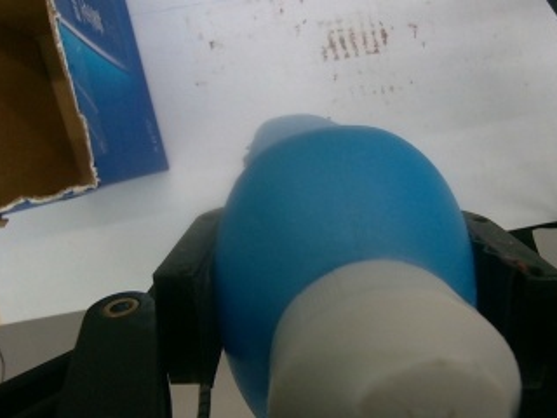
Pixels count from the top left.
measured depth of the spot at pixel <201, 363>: 3.0 in.
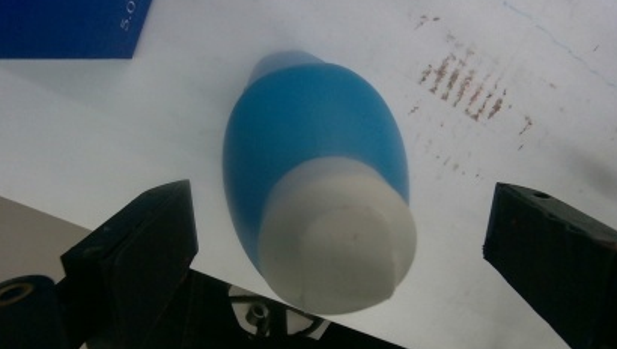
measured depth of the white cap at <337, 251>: 2.2 in.
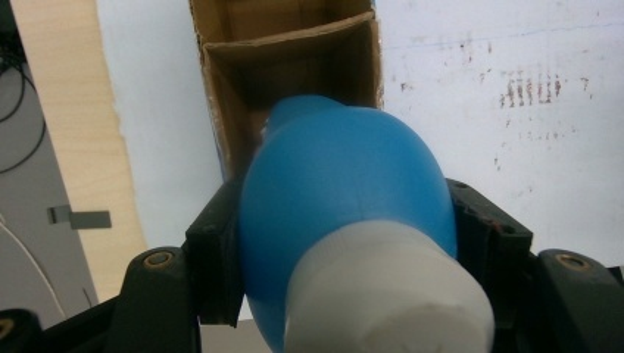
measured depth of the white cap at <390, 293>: 1.9 in.
